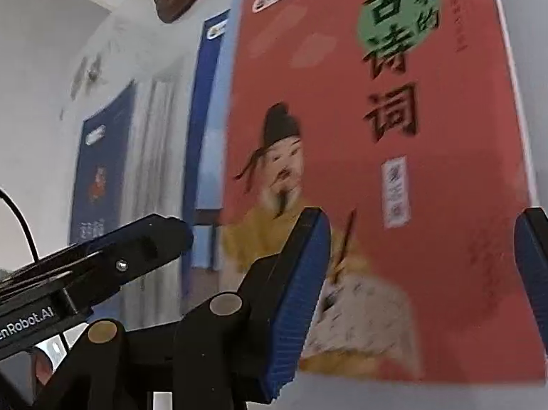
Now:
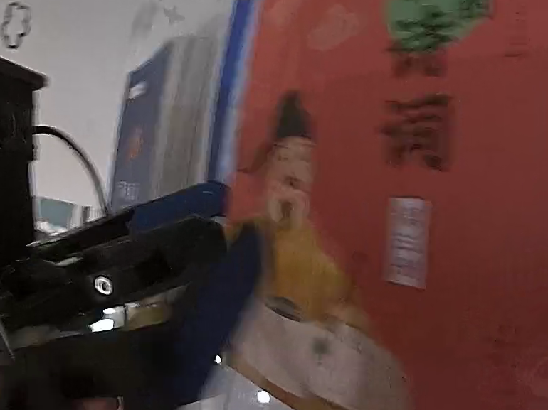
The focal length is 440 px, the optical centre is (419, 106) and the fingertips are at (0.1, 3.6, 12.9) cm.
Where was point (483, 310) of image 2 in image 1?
[462, 226]
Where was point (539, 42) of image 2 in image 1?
[481, 41]
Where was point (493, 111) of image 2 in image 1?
[450, 91]
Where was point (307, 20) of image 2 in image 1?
[287, 48]
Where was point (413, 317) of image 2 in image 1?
[406, 248]
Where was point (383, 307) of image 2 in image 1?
[381, 248]
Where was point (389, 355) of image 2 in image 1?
[389, 285]
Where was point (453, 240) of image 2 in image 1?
[429, 184]
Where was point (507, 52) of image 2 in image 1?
[457, 49]
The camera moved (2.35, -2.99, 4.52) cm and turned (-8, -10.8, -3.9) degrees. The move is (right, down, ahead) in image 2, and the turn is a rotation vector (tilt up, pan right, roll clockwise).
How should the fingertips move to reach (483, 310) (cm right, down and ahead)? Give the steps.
In image 1: (462, 226)
Lens distortion: too large to triangulate
Depth ≈ 10.6 cm
Right of the camera ≈ 1.7 cm
Down from the camera ≈ 5.4 cm
From the fingertips = (right, down, depth) - fingertips = (1.7, 5.4, 10.6) - (0.1, 3.6, 12.9) = (1.6, 1.8, -2.3) cm
Between the fingers? maybe
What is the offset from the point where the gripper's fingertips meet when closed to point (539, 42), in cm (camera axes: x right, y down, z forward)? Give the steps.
In image 1: (481, 41)
Lens distortion: small
With the camera's turn undone = (481, 41) rotated by (8, 10.8, 3.9) degrees = (579, -21)
Shift in y = -21 - 42 = -63 px
Pixels from centre = -21 - 106 = -127 px
Depth = (focal length × move down - pixels from centre × move ahead) / shift = (440 × (-2.99) - (-127) × 4.52) / (-63) = (-1315.6 - (-574.04)) / (-63) = -741.56 / (-63) = 11.8 cm
Right of the camera = (x - centre x) × depth / focal length = (539 - 419) × 11.8 / 440 = 3.2 cm
Down from the camera = (y - centre y) × depth / focal length = (42 - 106) × 11.8 / 440 = -1.7 cm
From the fingertips = (right, down, depth) - fingertips = (3.2, -1.7, 11.8) - (0.1, 3.6, 12.9) = (3.1, -5.3, -1.1) cm
Between the fingers? no
